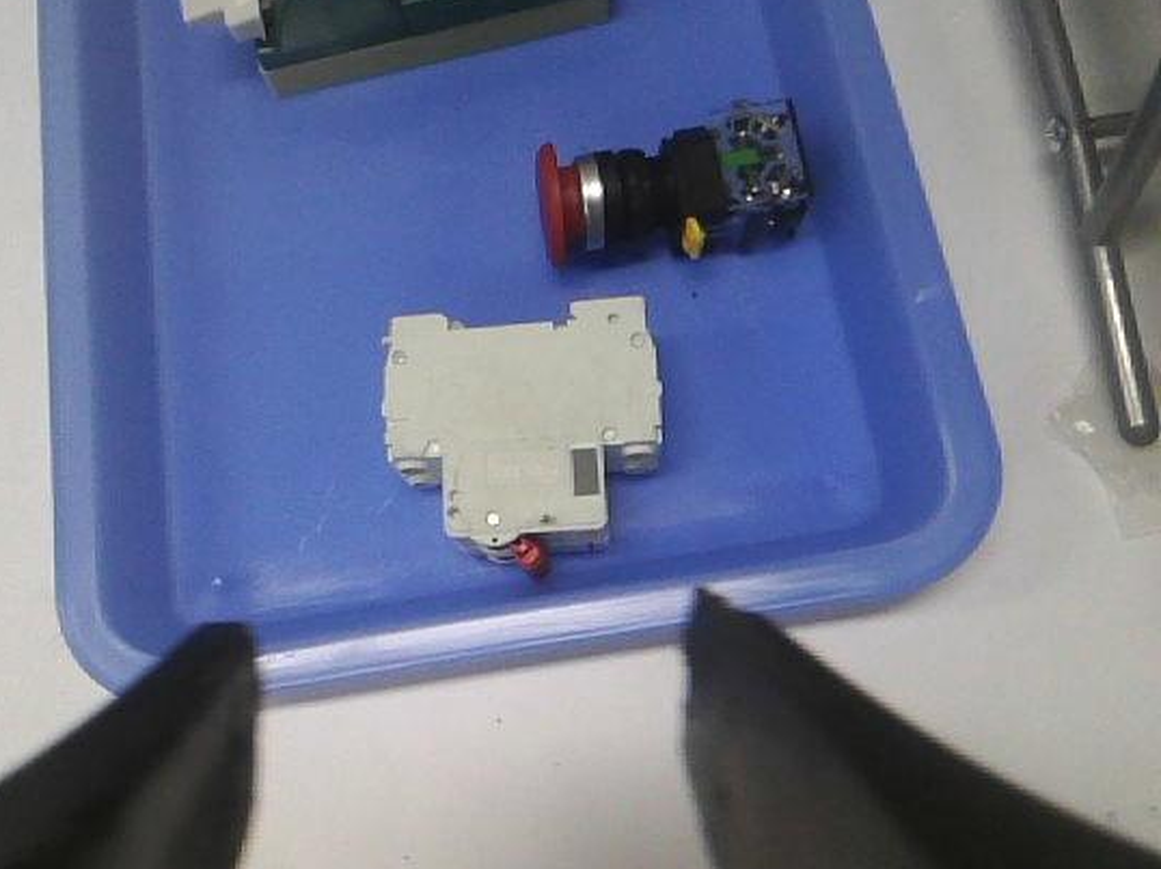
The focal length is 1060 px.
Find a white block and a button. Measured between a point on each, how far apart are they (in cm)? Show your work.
White block: pixel (525, 425), depth ≈ 28.9 cm
Button: pixel (665, 188), depth ≈ 31.2 cm
Offset in the image plane ≈ 8.2 cm
Depth offset = 31.2 − 28.9 = 2.3 cm
Total distance = √(offset in the image plane² + depth offset²) = √(8.2² + 2.3²) = 8.5 cm
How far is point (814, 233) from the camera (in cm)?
32.8
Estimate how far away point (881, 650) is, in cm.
29.7
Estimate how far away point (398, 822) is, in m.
0.302
